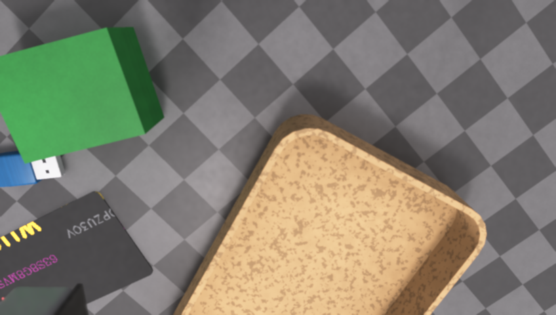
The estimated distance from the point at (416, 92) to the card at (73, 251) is 0.19 meters.
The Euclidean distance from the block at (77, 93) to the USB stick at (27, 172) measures 0.06 meters.
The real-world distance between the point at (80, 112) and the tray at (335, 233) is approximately 0.13 meters.
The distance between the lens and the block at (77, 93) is 0.16 meters.
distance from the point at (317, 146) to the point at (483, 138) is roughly 0.08 meters
